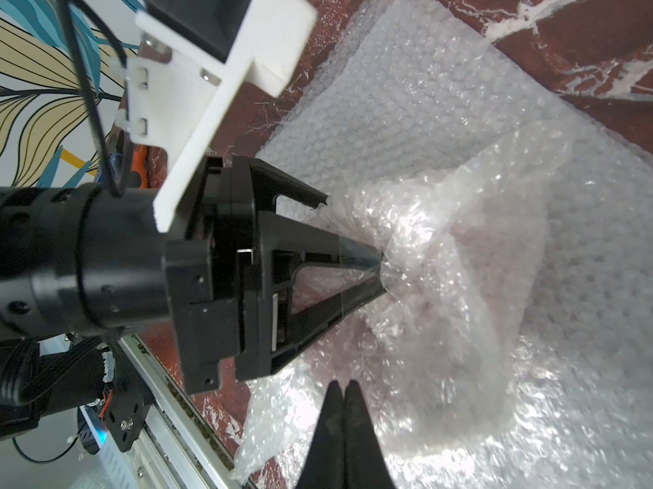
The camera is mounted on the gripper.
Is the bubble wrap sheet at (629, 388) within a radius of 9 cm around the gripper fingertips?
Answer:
No
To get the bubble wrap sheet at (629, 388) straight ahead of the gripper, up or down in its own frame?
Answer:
Down
